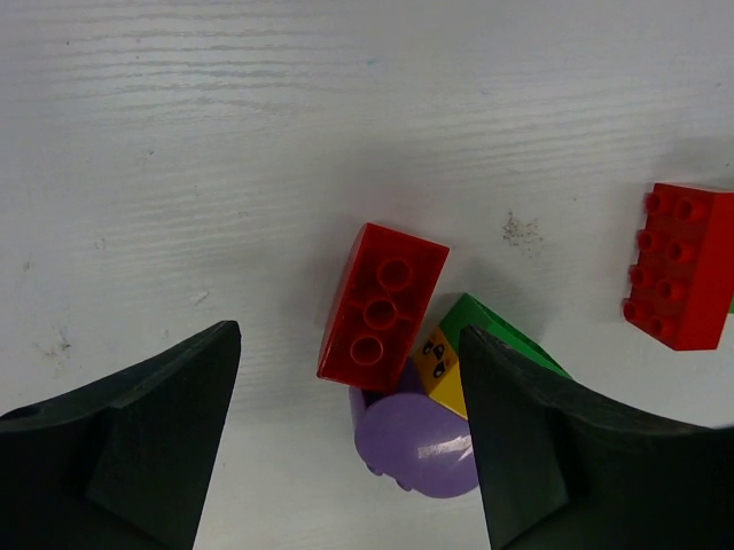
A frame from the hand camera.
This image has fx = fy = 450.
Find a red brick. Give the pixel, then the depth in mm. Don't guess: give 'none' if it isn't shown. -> (383,306), 166 millimetres
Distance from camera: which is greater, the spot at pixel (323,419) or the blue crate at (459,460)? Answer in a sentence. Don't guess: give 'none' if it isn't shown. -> none
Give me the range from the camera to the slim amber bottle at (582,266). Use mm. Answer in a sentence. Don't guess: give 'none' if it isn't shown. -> none
